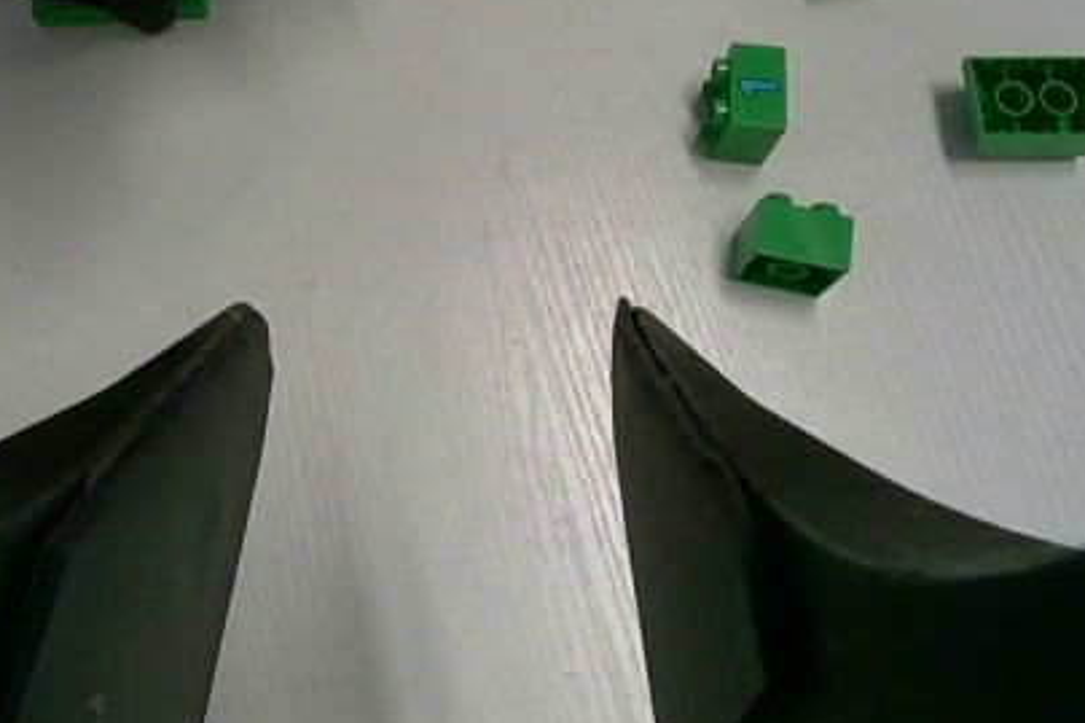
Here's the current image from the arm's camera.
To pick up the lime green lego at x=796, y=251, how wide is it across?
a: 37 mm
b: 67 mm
a
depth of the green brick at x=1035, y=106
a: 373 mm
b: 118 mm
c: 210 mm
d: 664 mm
a
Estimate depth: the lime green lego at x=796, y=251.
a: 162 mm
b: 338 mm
b
